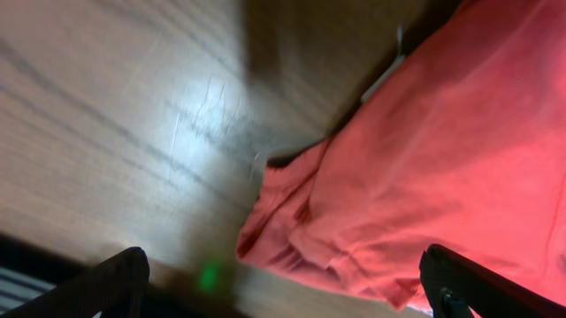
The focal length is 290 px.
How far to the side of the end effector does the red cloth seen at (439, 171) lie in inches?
right 3.5

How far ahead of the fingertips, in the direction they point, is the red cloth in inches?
2.9

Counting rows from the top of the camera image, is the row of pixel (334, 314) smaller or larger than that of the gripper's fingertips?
larger

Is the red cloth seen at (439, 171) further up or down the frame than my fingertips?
up

